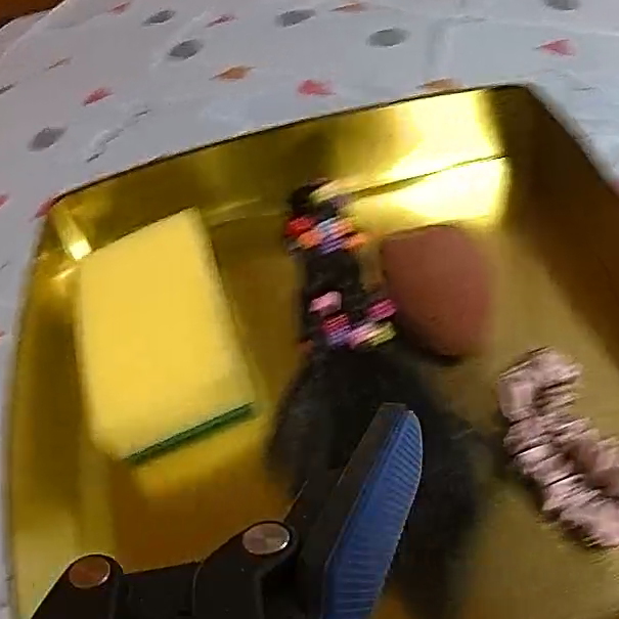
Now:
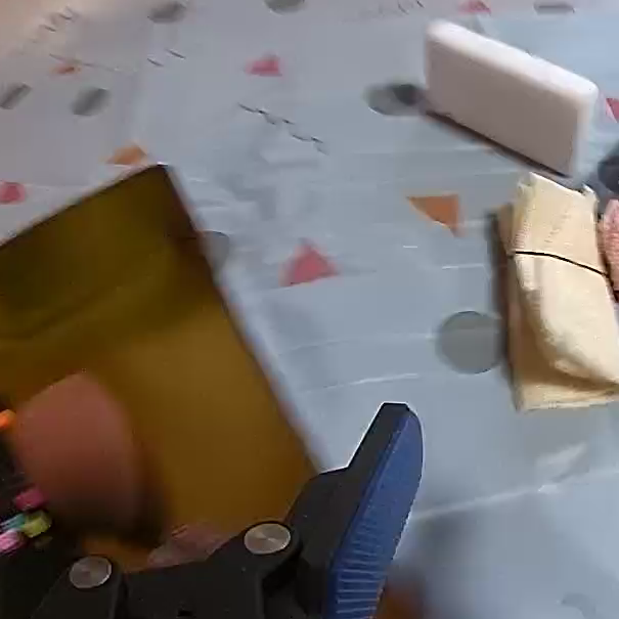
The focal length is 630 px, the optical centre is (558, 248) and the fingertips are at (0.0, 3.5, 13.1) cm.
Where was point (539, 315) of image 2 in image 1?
out of view
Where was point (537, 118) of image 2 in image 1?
out of view
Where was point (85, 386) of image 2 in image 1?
[447, 232]
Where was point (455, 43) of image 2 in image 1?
out of view
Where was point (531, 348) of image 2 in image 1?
out of view
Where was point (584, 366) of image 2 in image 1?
out of view
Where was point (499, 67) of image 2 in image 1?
out of view
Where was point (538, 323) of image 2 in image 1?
out of view
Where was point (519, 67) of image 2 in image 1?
out of view
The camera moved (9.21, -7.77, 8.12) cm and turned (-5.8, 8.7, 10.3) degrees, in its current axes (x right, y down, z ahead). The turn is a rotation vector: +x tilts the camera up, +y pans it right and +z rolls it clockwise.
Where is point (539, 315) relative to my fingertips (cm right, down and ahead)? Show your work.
Match in image 1: out of view, so can't triangulate
Depth ≈ 24.8 cm
Right of the camera = (x − centre x) × depth ÷ focal length = (539 − 558) × 24.8 ÷ 630 = -0.7 cm
Down from the camera = (y − centre y) × depth ÷ focal length = (315 − 248) × 24.8 ÷ 630 = 2.6 cm
From the fingertips = (right, down, depth) − fingertips = (-0.7, 2.6, 24.8) − (0.0, 3.5, 13.1) = (-0.7, -0.9, 11.7) cm
Is that point where the fingertips would close? no
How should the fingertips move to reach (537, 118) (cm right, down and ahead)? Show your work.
Match in image 1: out of view, so can't triangulate
Depth ≈ 32.0 cm
Right of the camera = (x − centre x) × depth ÷ focal length = (537 − 558) × 32.0 ÷ 630 = -1.1 cm
Down from the camera = (y − centre y) × depth ÷ focal length = (118 − 248) × 32.0 ÷ 630 = -6.6 cm
From the fingertips = (right, down, depth) − fingertips = (-1.1, -6.6, 32.0) − (0.0, 3.5, 13.1) = (-1.1, -10.1, 18.9) cm
Is that point where the fingertips would close? no
